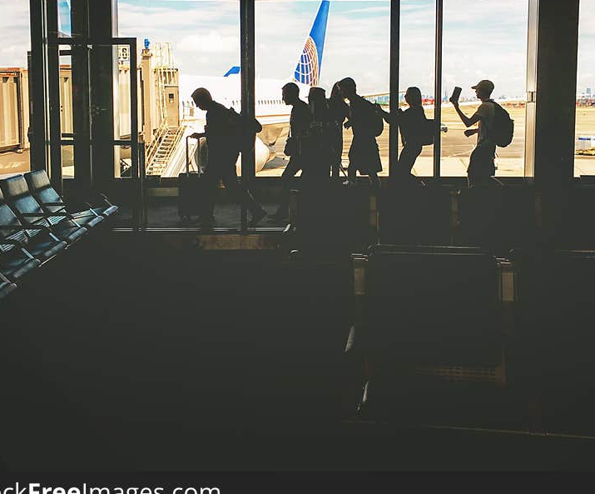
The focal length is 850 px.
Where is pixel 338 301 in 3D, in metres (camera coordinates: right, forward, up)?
(0.29, 6.08, -0.39)

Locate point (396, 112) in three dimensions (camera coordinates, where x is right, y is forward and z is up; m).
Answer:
(1.06, 9.03, 1.44)

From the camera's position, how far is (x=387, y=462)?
10.7 feet

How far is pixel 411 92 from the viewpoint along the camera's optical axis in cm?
885

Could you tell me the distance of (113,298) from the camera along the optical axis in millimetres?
6217

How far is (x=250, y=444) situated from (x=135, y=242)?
4.93 meters

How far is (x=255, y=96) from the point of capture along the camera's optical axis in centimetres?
841

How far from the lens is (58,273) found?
596 cm

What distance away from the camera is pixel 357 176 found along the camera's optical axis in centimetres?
906

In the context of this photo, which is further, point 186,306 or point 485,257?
point 186,306

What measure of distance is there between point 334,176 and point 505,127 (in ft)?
6.40

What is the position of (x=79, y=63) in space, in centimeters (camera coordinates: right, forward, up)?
(-208, 810, 175)

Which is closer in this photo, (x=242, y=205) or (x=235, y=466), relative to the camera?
(x=235, y=466)

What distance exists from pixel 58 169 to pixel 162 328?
3.44m

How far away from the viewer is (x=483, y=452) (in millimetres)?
3239

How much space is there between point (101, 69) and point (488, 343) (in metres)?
6.19

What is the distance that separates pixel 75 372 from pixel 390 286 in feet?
6.63

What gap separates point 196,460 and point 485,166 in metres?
6.44

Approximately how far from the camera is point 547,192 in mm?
5506
